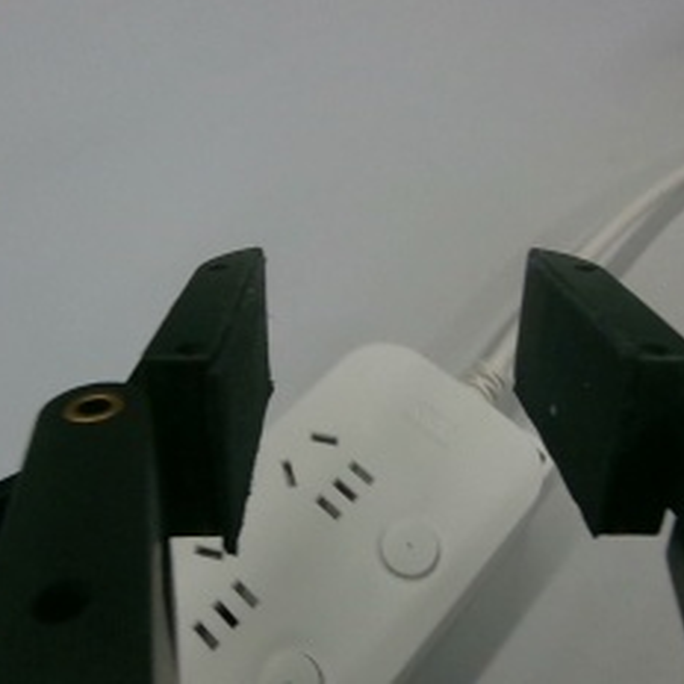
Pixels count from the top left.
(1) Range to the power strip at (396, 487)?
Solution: 16.8 cm
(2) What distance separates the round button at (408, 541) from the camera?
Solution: 16.0 cm
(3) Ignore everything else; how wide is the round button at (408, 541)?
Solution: 1.4 cm
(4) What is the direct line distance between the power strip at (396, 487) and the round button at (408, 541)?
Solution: 1.4 cm
